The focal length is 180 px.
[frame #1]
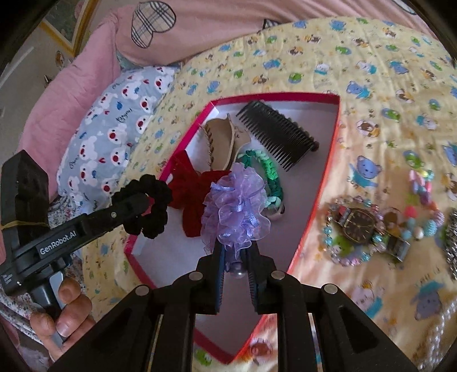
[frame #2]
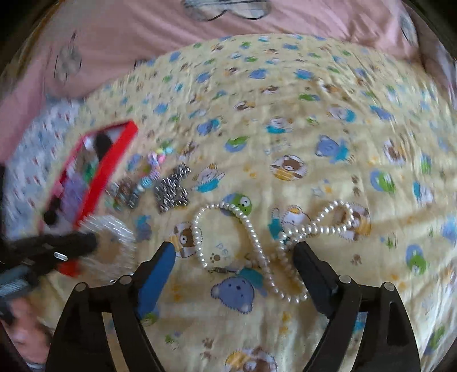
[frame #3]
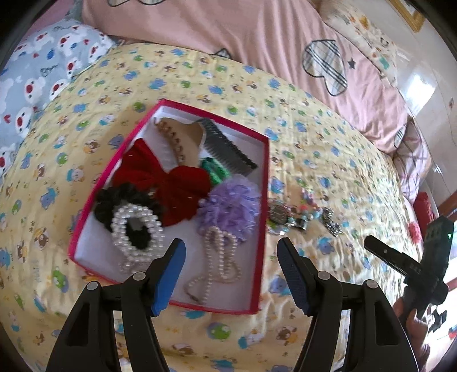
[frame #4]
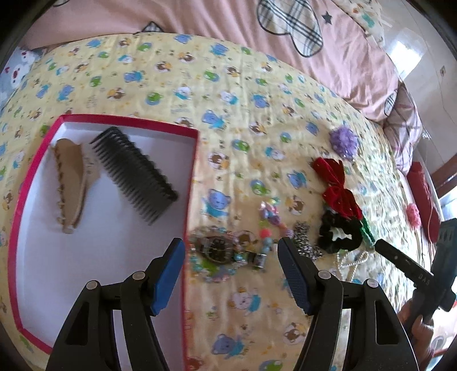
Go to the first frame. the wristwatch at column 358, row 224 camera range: 4.8 in.
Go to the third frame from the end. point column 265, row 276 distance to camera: 4.1 in.
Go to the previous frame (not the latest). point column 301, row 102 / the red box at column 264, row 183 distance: 13.1 in.
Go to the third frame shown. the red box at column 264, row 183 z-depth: 10.5 in.
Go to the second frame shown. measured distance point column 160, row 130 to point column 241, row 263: 10.1 in.
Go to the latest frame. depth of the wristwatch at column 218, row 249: 7.4 in.
